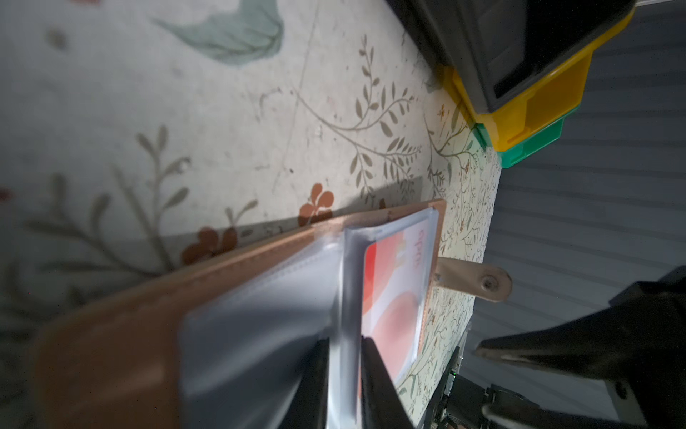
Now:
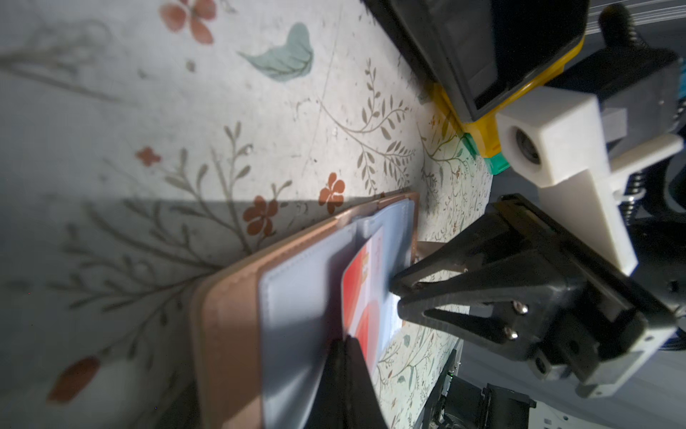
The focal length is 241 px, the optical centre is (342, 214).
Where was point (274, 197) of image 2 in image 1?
[231, 225]
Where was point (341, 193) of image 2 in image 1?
[329, 207]
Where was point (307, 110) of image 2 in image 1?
[277, 105]
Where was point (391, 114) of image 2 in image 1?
[393, 106]
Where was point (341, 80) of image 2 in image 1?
[325, 63]
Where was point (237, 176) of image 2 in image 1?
[166, 204]
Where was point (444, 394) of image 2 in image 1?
[446, 393]
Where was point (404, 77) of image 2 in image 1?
[409, 59]
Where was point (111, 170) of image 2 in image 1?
out of view
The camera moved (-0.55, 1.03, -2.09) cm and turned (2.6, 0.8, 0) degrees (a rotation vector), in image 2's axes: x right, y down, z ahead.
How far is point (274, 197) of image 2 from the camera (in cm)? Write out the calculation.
In image 1: (231, 225)
Lens distortion: small
Corrected for the turn = (231, 225) rotated by (-2.6, -0.8, 0) degrees = (227, 236)
Disparity in x = 227 − 274 = -47 px
Pixels from centre = 227 − 342 = -115 px
Depth = (focal length × move right − pixels from centre × move ahead) / disparity = (241 × (-0.55) − (-115) × (-2.09)) / (-47) = (-132.55 − 240.35) / (-47) = -372.9 / (-47) = 7.9 cm
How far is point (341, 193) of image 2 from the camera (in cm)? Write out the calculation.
In image 1: (329, 207)
Lens distortion: small
Corrected for the turn = (329, 207) rotated by (-2.6, -0.8, 0) degrees = (326, 218)
Disparity in y = 218 − 193 = 25 px
Pixels from centre = 218 − 214 = 4 px
Depth = (focal length × move down − pixels from centre × move ahead) / disparity = (241 × 1.03 − 4 × (-2.09)) / 25 = (248.23 − (-8.36)) / 25 = 256.59 / 25 = 10.3 cm
